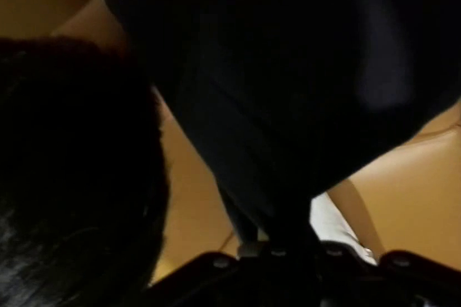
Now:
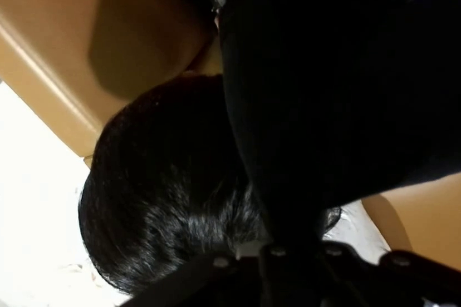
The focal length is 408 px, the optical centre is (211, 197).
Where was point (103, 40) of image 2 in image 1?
out of view
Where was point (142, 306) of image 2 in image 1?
on the gripper
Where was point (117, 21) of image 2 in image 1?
out of view
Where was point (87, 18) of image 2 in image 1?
out of view
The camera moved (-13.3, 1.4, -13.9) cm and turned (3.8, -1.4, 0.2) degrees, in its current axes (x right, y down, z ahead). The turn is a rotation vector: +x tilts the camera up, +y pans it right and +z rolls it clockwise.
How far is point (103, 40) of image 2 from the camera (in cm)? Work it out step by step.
In image 1: out of view, so can't triangulate
Depth by eye ≈ 81.6 cm
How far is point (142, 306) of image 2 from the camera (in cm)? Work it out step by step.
In image 1: it moves with the camera, so can't triangulate
Depth by eye ≈ 10.3 cm
